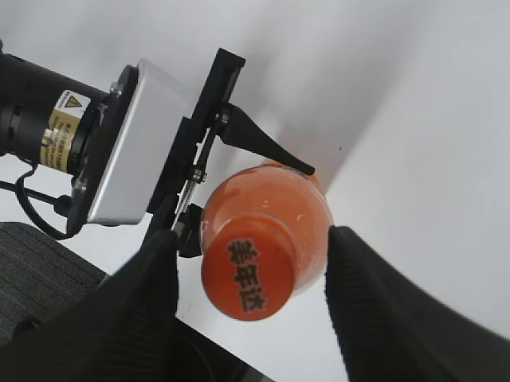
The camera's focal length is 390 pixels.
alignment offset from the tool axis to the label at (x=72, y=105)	left 102 millimeters, up 16 millimeters
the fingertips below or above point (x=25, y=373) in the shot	above
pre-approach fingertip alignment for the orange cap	left 1 millimeter, down 2 millimeters
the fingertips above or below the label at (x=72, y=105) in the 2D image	below
